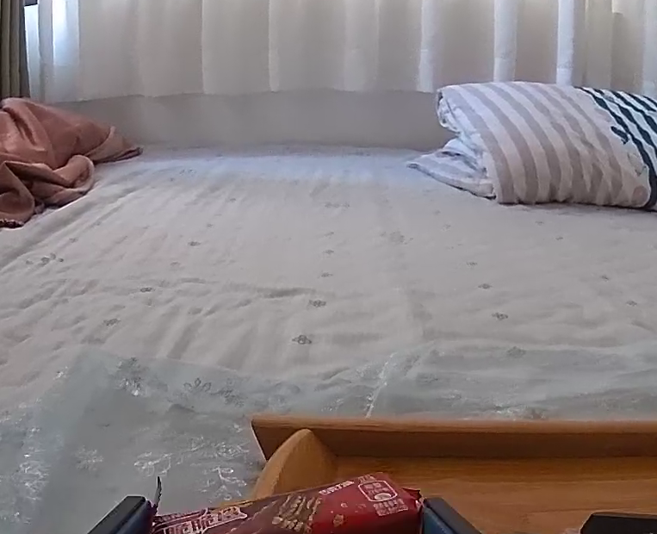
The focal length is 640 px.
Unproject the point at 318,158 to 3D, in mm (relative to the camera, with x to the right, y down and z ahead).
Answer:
(-21, -232, 1369)

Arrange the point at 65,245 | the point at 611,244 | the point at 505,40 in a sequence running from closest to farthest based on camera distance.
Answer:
the point at 65,245 → the point at 611,244 → the point at 505,40

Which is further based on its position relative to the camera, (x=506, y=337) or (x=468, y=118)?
(x=468, y=118)

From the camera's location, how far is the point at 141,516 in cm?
12.7

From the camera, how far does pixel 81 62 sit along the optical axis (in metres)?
1.467

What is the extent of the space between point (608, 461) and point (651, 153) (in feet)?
3.215

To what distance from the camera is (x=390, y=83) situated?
4.948 feet

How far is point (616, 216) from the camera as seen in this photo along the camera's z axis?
991 mm

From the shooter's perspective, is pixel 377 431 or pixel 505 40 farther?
pixel 505 40

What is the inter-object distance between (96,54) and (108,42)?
1.66 inches

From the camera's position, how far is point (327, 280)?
0.596m

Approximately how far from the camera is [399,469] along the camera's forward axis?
0.971 feet

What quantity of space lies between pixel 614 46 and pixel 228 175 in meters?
1.050

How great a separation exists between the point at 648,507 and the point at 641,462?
0.039 m

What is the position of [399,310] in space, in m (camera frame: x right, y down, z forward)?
(0.057, 0.034, 0.516)

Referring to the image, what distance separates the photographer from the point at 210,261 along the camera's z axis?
646 mm

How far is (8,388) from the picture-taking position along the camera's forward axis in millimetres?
374

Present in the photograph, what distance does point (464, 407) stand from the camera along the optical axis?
1.195ft

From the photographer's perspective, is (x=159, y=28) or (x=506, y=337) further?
(x=159, y=28)

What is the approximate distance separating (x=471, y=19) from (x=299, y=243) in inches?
39.48

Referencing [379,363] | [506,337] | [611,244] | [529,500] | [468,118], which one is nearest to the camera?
[529,500]

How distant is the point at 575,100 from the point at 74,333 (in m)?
1.087

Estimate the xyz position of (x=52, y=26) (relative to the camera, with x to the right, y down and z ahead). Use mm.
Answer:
(-669, -621, 1427)
